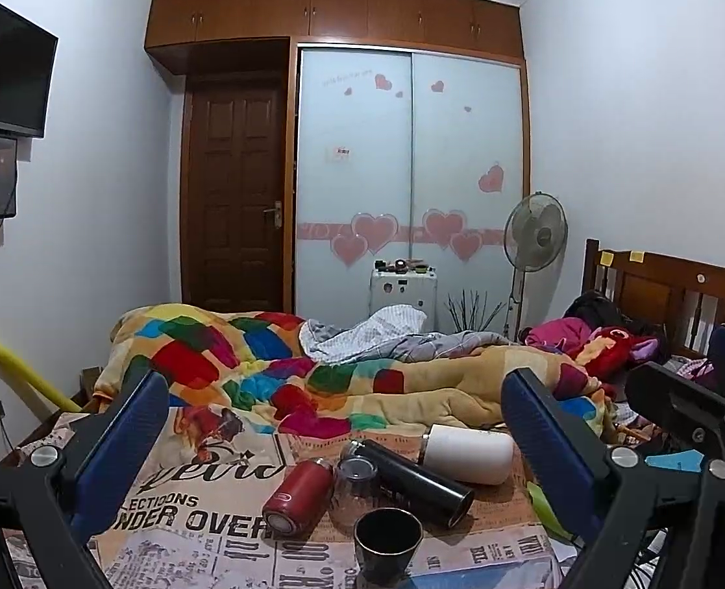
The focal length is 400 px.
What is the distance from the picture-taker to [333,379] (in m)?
1.07

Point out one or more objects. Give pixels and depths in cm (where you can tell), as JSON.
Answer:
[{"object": "white bottle", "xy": [468, 454], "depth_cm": 53.9}, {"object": "small black cup", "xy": [388, 536], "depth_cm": 40.2}, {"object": "patchwork quilt", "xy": [270, 360], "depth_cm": 122.3}, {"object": "black flask", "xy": [409, 480], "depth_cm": 50.3}, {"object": "red flask", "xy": [299, 497], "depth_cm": 46.0}, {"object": "clear glass", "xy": [356, 483]}]

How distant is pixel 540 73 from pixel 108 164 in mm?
2667

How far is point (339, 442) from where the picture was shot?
31.05 inches

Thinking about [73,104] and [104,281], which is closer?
[73,104]

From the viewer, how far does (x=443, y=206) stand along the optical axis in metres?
2.40

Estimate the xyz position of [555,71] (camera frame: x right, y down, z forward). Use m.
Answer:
(1.173, -1.277, 1.882)

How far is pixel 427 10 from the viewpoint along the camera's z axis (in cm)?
208.7

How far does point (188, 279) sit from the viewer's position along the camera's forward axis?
116.20 inches

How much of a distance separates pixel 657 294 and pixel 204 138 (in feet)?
9.96

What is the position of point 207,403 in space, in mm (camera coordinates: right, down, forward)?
(-324, 238, 782)

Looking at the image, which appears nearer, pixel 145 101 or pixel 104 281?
pixel 104 281

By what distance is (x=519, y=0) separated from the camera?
2.06 m

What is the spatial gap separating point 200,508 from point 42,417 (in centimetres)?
137.1

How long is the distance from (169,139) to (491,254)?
2.53m

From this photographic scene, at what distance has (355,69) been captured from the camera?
218.2cm

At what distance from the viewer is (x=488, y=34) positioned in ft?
7.08

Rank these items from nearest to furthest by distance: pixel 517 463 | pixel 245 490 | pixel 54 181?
pixel 245 490
pixel 517 463
pixel 54 181
